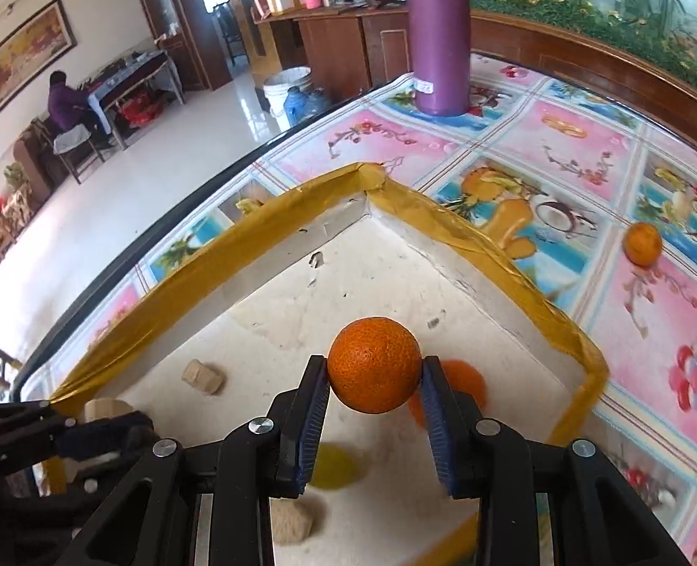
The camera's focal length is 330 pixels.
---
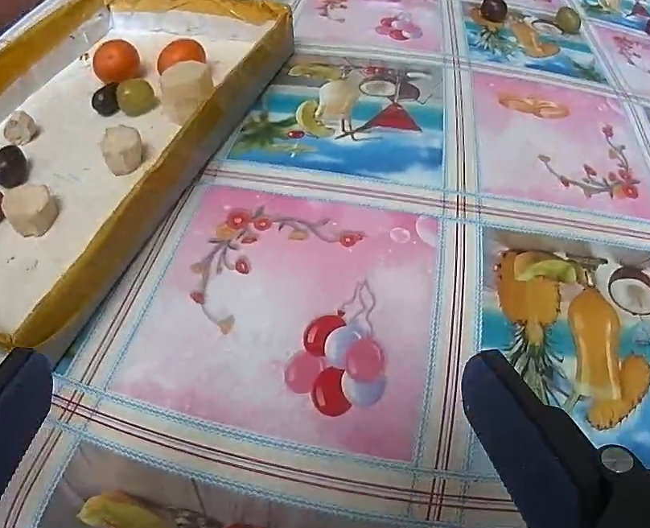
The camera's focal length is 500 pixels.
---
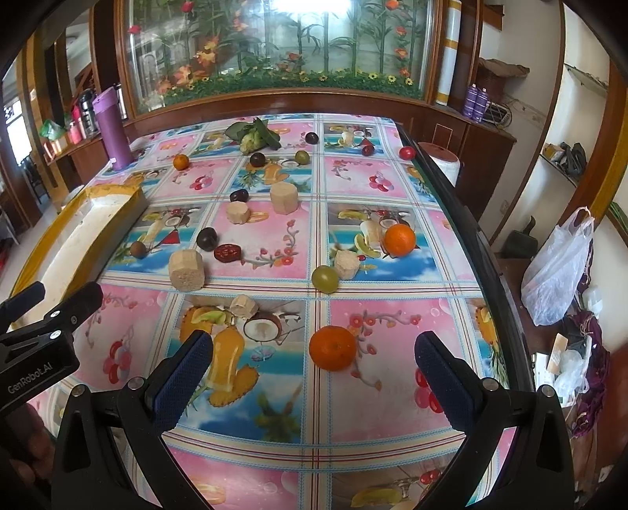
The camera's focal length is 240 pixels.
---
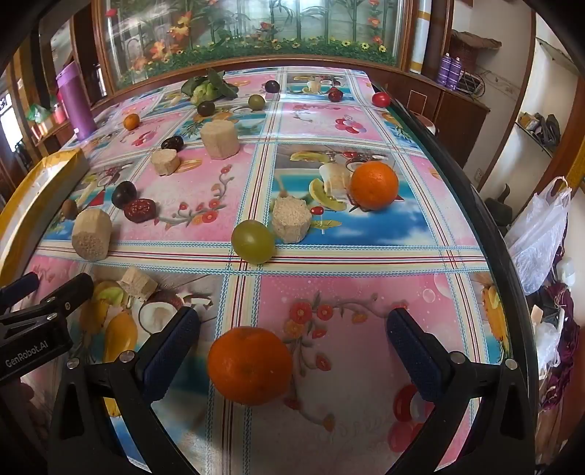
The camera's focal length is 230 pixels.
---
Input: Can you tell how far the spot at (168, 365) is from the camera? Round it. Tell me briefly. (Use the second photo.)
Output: Somewhere near 0.19 m.
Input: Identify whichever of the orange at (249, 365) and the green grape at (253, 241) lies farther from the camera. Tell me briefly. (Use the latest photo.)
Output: My answer is the green grape.
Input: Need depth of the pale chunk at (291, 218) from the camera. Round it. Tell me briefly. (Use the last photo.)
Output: Approximately 0.13 m.
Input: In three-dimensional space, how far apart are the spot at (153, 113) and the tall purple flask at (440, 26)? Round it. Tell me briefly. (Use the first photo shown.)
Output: About 3.95 m.
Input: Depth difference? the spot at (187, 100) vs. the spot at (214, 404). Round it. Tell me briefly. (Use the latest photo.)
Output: About 0.27 m.
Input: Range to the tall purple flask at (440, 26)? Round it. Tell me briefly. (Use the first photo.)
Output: 0.23 m.
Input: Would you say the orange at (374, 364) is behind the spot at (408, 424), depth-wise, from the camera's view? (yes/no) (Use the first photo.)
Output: No
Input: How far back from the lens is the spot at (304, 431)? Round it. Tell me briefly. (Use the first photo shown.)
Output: Roughly 0.08 m from the viewpoint.
